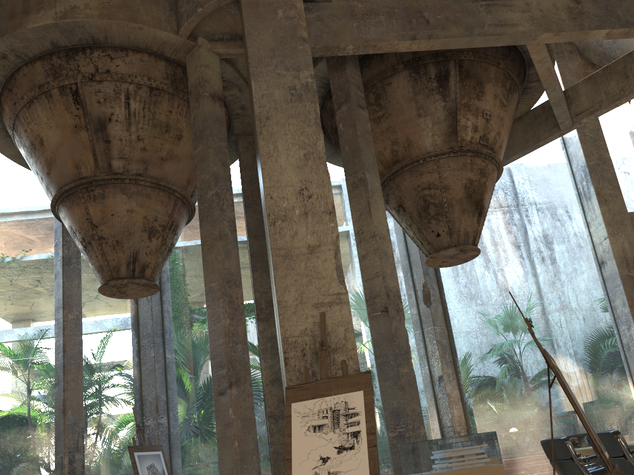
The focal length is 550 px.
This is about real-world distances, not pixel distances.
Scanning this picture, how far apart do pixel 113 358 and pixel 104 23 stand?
17798 millimetres

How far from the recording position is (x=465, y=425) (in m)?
9.89

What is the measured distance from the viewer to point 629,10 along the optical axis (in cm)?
754

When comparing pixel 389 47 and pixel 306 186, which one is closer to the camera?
pixel 306 186

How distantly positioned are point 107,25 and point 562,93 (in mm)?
6567

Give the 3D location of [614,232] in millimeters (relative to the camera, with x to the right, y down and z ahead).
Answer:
(5924, -90, 11175)

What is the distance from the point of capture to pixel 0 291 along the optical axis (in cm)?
4194

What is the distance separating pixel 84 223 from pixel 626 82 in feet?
26.9

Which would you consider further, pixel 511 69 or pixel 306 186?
pixel 511 69

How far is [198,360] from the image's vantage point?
38.9m

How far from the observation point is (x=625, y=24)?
7447mm

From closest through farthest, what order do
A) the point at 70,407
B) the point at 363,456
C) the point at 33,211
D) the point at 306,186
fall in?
the point at 363,456 → the point at 306,186 → the point at 70,407 → the point at 33,211

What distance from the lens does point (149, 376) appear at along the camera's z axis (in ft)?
32.0

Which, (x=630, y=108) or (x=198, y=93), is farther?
(x=630, y=108)

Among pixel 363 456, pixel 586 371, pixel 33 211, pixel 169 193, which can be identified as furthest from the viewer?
pixel 586 371

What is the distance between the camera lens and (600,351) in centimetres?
4766

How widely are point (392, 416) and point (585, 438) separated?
3872 millimetres

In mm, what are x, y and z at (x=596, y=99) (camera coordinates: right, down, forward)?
(4410, -2154, 9132)

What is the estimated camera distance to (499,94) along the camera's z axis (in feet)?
27.1

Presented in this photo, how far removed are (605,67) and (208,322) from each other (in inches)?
290

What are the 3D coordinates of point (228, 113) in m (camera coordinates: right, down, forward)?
(-1.36, -1.89, 8.90)

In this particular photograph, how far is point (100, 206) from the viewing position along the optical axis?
24.4ft

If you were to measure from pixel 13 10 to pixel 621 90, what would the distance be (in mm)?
8510
